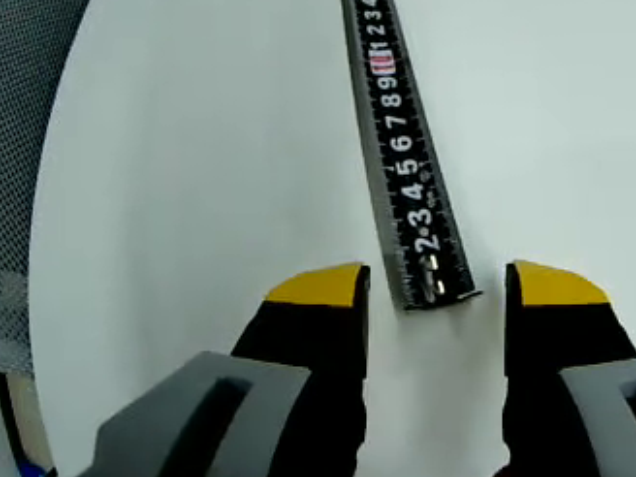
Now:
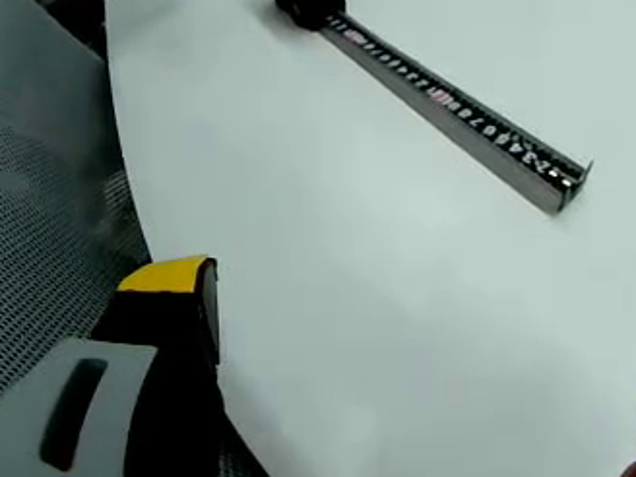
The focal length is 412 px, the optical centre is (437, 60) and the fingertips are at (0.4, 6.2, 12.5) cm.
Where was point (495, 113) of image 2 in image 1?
[425, 122]
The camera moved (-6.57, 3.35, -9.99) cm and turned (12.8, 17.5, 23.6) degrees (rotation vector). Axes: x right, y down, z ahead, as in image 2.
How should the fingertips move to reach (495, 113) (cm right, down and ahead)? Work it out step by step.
Same point in image 1: (425, 122)
Lens distortion: small
With the camera's turn undone = (425, 122) rotated by (-12.8, -17.5, -23.6) degrees = (342, 252)
Shift in x = 342 - 495 = -153 px
Pixels from centre = 342 - 437 = -95 px
Depth = (focal length * move right - pixels from centre * move ahead) / shift = (412 * (-6.57) - (-95) * (-9.99)) / (-153) = (-2706.84 - 949.05) / (-153) = -3655.89 / (-153) = 23.9 cm
Right of the camera = (x - centre x) * depth / focal length = (495 - 437) * 23.9 / 412 = 3.4 cm
Down from the camera = (y - centre y) * depth / focal length = (113 - 60) * 23.9 / 412 = 3.1 cm
From the fingertips = (right, down, depth) - fingertips = (3.4, 3.1, 23.9) - (0.4, 6.2, 12.5) = (3.0, -3.1, 11.4) cm
Between the fingers? no
